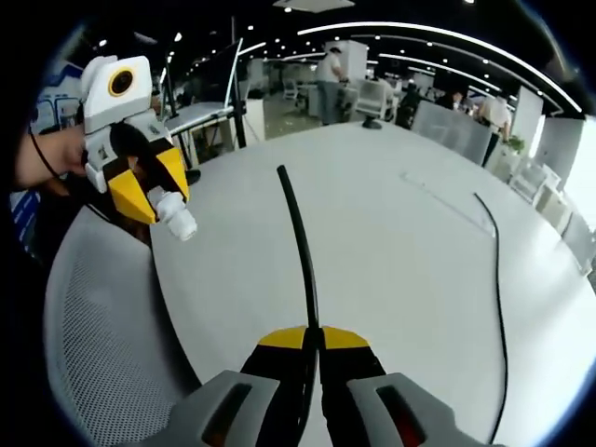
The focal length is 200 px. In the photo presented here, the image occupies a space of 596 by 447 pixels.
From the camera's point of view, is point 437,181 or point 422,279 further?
point 437,181

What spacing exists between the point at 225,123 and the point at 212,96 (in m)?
1.546

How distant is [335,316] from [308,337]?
0.489ft

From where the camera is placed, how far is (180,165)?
4.72 inches

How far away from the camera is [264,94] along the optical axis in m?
4.232

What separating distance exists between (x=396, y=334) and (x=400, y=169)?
0.468 m

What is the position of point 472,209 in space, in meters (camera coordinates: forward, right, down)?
(0.387, 0.442, -0.058)

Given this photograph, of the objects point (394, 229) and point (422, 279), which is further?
point (394, 229)

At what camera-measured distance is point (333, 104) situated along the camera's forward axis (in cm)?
305.1

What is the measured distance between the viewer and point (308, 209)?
0.364 m

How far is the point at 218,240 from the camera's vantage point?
30.6 cm

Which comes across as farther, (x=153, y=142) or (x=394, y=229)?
(x=394, y=229)

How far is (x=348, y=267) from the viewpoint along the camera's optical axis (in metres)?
0.274

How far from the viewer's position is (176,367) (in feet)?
0.537

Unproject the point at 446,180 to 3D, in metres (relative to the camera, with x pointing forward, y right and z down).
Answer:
(0.490, 0.437, -0.162)

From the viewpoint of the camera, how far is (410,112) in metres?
1.974

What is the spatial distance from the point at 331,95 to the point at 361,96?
0.796 metres
